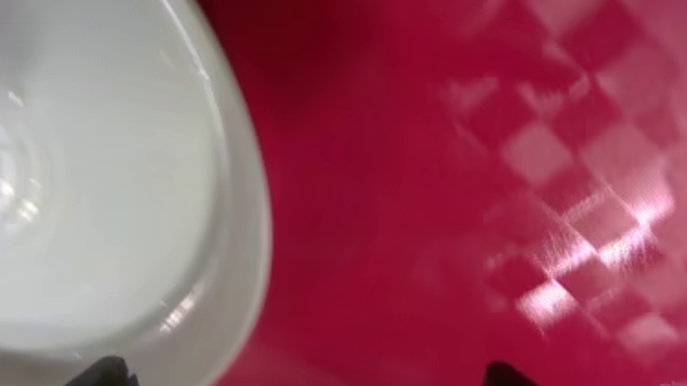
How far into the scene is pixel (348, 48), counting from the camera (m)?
0.128 m.
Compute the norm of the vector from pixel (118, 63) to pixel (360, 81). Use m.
0.055 m.
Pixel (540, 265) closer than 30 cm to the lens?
Yes.
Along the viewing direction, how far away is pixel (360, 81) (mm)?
132 mm.
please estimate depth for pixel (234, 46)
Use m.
0.130 m.
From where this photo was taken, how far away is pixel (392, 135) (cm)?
13.8 cm.
